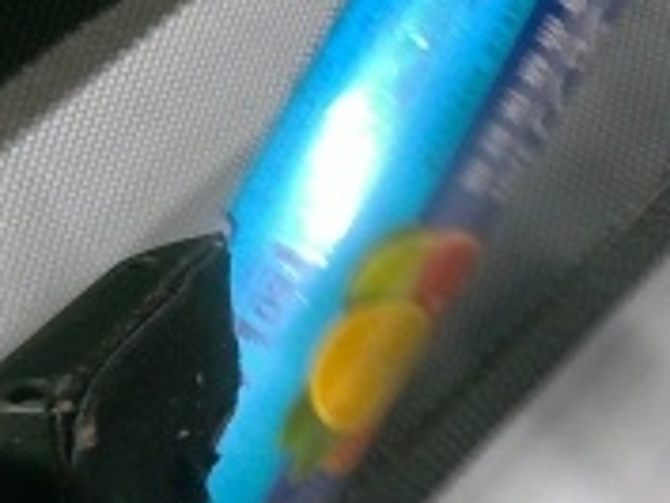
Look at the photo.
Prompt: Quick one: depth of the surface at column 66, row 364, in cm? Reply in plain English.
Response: The surface at column 66, row 364 sits 7.2 centimeters from the camera.

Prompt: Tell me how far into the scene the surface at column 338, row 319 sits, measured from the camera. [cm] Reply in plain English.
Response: The range from the camera to the surface at column 338, row 319 is 18.0 centimeters.

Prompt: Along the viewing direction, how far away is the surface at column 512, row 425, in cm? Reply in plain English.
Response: The range from the camera to the surface at column 512, row 425 is 23.9 centimeters.

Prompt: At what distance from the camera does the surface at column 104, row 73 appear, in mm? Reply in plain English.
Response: In camera coordinates, the surface at column 104, row 73 has a depth of 370 millimeters.

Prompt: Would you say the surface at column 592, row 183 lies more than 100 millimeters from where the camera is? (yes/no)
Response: Yes

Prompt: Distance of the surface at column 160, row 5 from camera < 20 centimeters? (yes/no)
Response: No

